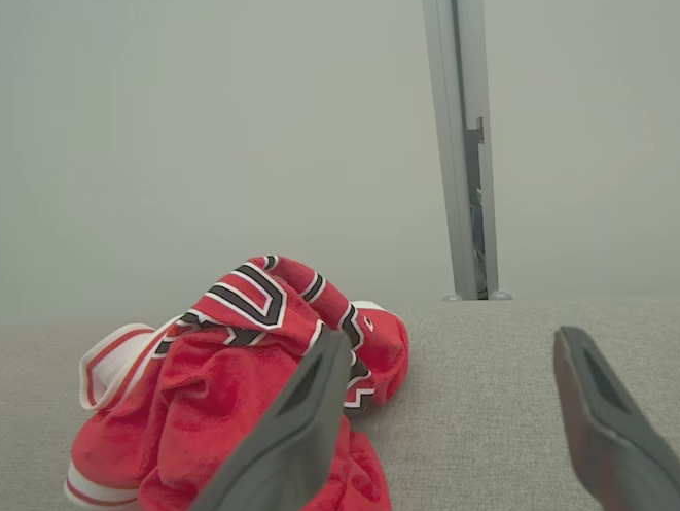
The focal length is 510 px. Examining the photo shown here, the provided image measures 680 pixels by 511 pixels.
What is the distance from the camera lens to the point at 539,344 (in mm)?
356

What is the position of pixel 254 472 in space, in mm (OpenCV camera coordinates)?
(-12, 30, 72)

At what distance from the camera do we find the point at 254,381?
227 millimetres

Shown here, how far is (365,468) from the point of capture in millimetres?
250

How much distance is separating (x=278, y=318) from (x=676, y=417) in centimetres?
22.5

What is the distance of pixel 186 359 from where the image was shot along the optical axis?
22.8 centimetres

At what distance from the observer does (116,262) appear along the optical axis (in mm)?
952

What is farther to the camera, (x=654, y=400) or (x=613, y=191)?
(x=613, y=191)

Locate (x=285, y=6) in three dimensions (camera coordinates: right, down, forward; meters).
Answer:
(-0.066, -0.320, 0.709)

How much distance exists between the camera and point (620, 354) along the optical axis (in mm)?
321

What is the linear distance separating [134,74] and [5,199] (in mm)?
352

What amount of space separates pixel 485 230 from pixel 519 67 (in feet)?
0.73

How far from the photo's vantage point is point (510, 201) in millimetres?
703

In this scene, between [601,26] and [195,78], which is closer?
[601,26]

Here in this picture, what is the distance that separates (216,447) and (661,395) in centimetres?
25.0

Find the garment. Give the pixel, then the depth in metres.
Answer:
(219, 403), 0.223 metres

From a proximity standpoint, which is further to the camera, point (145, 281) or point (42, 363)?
point (145, 281)

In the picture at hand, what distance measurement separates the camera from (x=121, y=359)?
0.902ft
